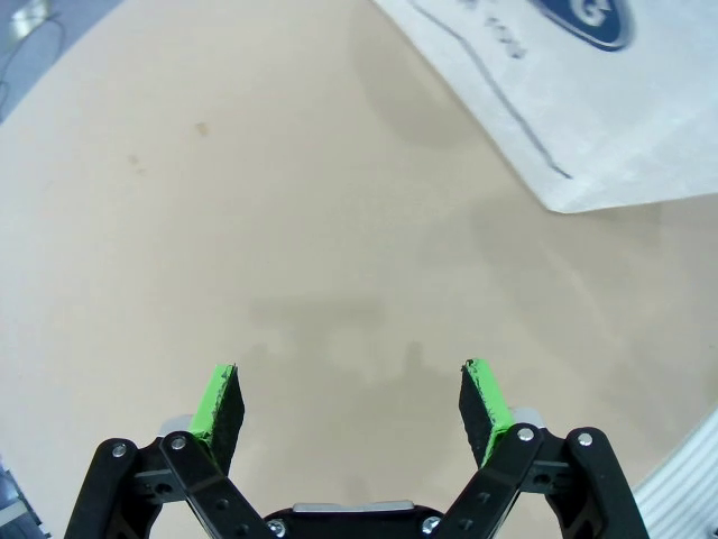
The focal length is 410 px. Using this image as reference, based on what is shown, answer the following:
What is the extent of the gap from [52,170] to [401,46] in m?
0.303

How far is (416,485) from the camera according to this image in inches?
9.60

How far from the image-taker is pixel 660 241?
0.235 meters

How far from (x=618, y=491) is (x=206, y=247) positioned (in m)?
0.257

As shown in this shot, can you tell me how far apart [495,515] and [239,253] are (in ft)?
0.730

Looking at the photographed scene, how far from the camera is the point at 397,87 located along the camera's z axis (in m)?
0.252

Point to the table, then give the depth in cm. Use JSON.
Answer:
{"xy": [226, 225], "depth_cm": 25.8}

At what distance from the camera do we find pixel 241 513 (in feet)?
0.241

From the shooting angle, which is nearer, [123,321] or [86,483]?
[86,483]

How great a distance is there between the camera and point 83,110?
0.890ft

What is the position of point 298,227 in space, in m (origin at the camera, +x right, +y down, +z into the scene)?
(-0.037, -0.030, 0.254)

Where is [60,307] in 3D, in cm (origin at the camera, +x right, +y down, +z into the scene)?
(-24.3, 2.6, 26.7)

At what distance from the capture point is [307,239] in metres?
0.253

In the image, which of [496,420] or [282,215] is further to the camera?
[282,215]

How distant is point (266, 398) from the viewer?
0.828 feet

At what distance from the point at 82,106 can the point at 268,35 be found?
0.574 feet

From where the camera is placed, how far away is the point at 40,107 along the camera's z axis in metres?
0.276

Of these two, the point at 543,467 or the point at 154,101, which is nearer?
the point at 543,467
